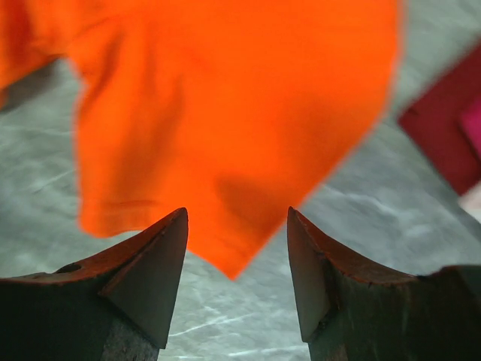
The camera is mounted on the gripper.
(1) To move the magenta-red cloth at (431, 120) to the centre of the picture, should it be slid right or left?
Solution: Left.
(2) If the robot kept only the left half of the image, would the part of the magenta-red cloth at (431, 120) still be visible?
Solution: No.
